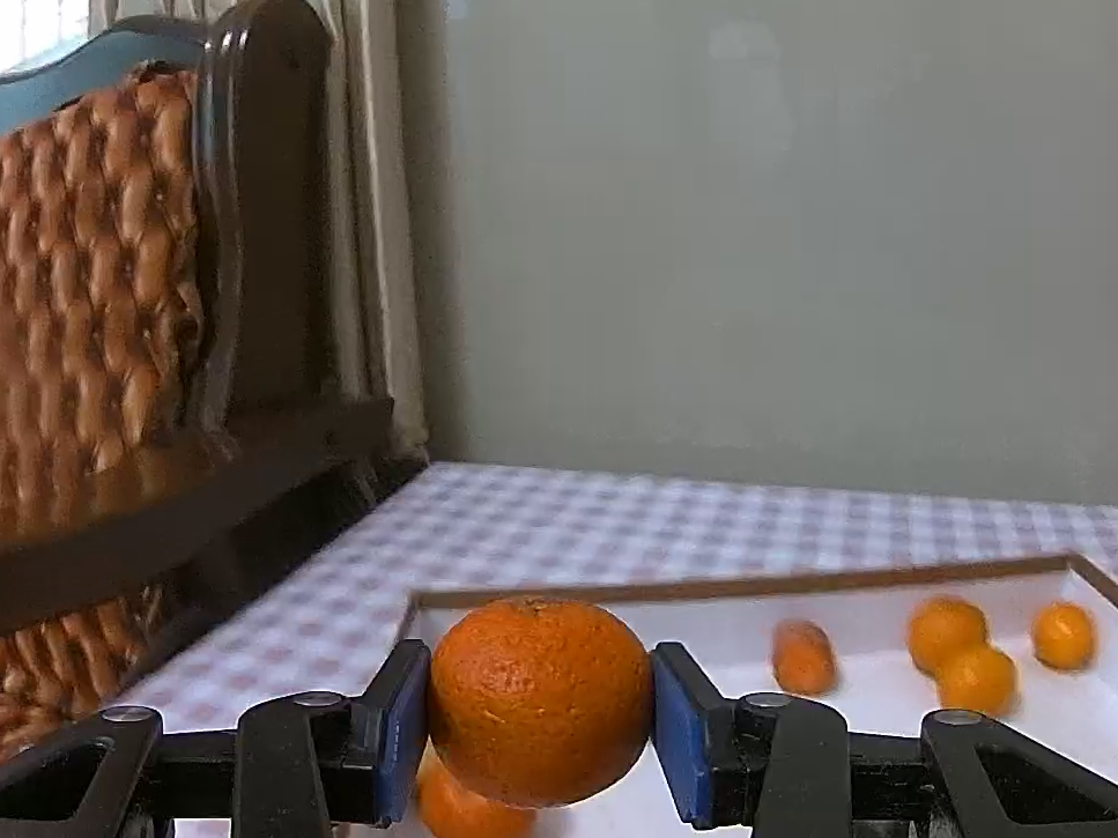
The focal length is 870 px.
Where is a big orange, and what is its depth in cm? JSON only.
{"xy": [540, 703], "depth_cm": 12.6}
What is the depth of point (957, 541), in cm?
50.6
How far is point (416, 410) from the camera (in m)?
0.727
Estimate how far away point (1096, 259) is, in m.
0.525
